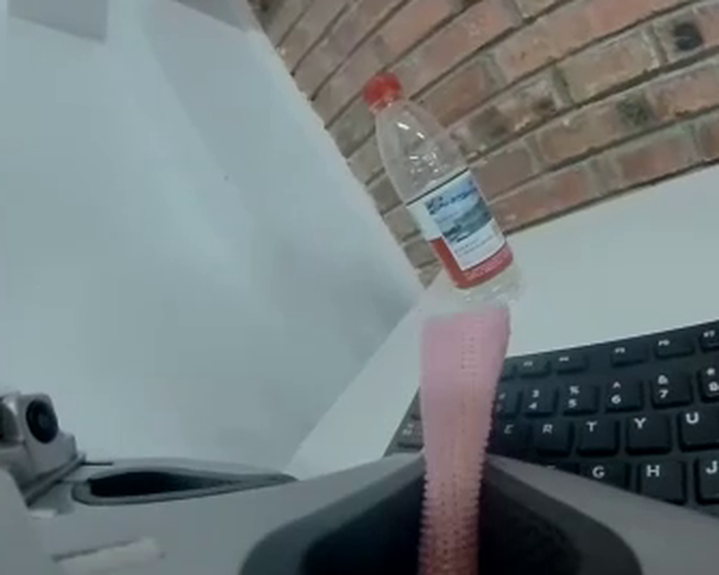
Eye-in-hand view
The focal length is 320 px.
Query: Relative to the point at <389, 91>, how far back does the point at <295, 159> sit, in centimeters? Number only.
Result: 28.1
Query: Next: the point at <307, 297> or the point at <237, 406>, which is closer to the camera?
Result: point at <237, 406>
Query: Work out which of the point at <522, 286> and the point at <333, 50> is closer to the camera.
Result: point at <522, 286>
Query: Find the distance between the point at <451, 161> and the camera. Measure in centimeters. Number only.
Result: 24.6
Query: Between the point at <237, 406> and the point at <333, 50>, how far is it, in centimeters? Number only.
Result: 53.4
